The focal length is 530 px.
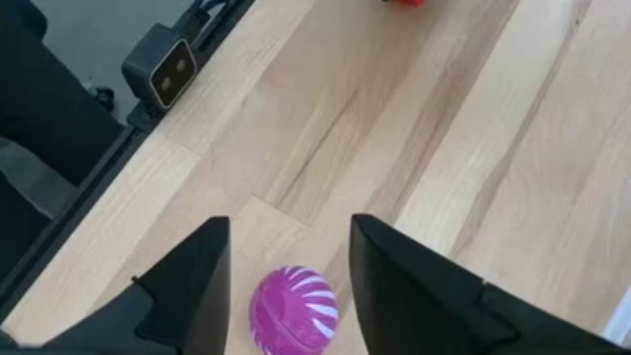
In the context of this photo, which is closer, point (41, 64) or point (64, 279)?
point (64, 279)

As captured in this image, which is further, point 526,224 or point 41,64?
point 41,64

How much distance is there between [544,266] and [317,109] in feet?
0.595

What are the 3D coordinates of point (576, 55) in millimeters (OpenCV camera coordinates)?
(194, -92, 421)

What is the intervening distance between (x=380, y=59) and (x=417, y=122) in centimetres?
6.0

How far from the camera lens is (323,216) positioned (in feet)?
1.196

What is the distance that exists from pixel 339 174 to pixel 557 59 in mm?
190

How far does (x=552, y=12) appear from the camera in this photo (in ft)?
1.426

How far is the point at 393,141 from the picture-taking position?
1.271ft

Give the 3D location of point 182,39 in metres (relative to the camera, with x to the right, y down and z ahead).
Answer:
(-0.094, -0.097, 0.356)

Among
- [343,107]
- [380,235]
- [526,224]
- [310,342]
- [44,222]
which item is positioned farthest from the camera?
[44,222]

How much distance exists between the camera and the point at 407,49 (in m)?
0.417

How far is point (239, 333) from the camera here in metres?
0.334

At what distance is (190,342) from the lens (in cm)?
6.4

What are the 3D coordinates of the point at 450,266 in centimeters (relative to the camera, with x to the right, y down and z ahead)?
(2.0, 1.3, 8.4)

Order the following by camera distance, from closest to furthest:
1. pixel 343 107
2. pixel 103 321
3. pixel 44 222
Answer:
1. pixel 103 321
2. pixel 343 107
3. pixel 44 222

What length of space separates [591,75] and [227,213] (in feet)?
0.937

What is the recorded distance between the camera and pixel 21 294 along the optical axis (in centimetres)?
33.5

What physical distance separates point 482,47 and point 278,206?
20.2cm

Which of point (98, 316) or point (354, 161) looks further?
point (354, 161)

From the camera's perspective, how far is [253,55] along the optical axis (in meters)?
0.409

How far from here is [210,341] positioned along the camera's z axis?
0.257 ft

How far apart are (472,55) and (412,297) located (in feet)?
1.219
